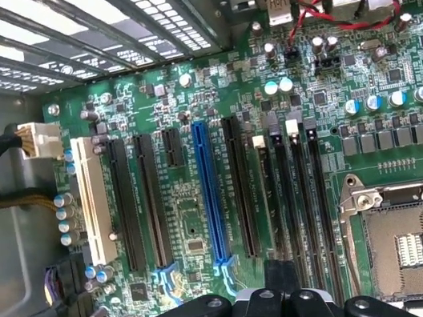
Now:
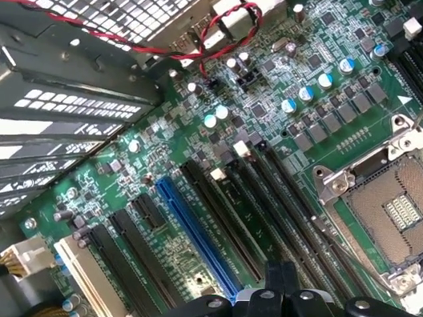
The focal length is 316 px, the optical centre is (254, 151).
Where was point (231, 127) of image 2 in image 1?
[287, 103]
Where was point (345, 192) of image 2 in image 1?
[367, 210]
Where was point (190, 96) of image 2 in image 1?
[260, 55]
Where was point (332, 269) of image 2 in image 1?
[322, 274]
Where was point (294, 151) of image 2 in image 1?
[336, 151]
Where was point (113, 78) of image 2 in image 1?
[205, 4]
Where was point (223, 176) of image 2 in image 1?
[263, 145]
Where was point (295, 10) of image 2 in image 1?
[402, 17]
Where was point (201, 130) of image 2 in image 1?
[256, 93]
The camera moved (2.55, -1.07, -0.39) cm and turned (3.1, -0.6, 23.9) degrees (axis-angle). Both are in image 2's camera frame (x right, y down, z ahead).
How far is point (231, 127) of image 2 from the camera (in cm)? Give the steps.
Same point in image 1: (287, 103)
Lens distortion: small
Without the rotation = (287, 103) rotated by (-3.1, 0.6, -23.9) degrees = (271, 110)
Parallax in x = 271 - 231 = 40 px
Pixels from centre = 271 - 254 = 17 px
Depth = (focal length * move right - pixels from centre * move ahead) / parallax = (316 * 2.55 - 17 * (-0.39)) / 40 = (805.8 - (-6.63)) / 40 = 812.43 / 40 = 20.3 cm
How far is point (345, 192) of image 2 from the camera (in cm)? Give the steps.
Same point in image 1: (367, 210)
Lens distortion: small
Without the rotation = (367, 210) rotated by (-3.1, 0.6, -23.9) degrees = (389, 175)
Parallax in x = 389 - 345 = 44 px
Pixels from centre = 389 - 254 = 135 px
Depth = (focal length * move right - pixels from centre * move ahead) / parallax = (316 * 2.55 - 135 * (-0.39)) / 44 = (805.8 - (-52.65)) / 44 = 858.45 / 44 = 19.5 cm
